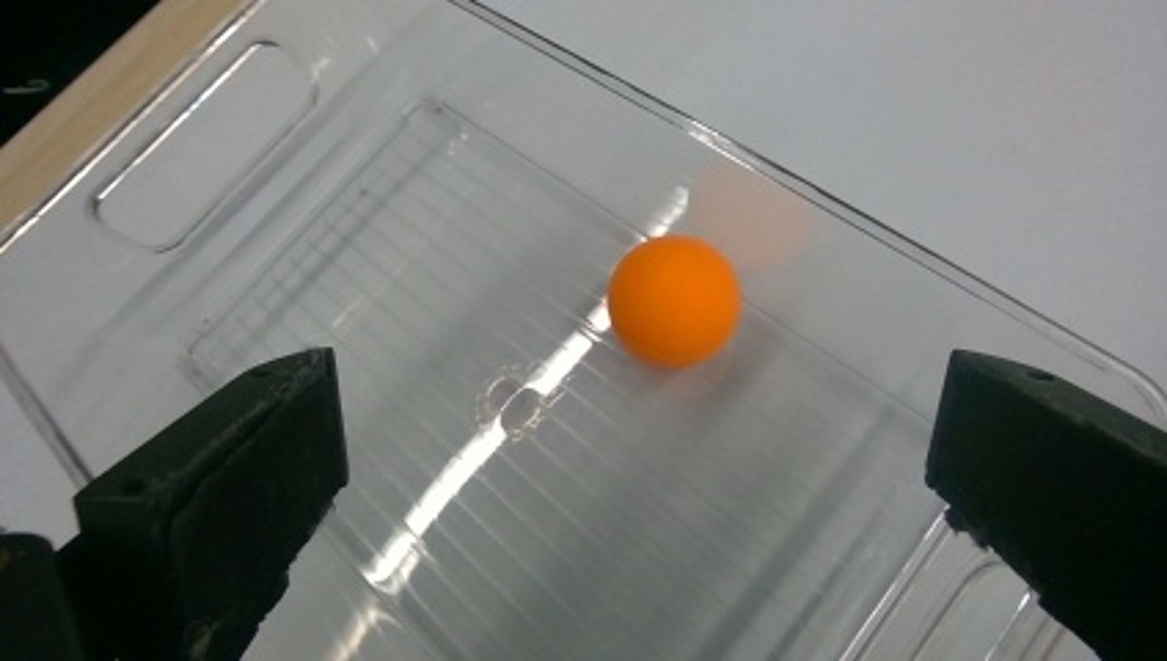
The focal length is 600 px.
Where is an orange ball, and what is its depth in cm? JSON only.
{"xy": [675, 293], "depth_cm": 17.3}
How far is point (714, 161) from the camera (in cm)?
22.8
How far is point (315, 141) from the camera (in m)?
0.270
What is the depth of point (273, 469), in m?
0.069
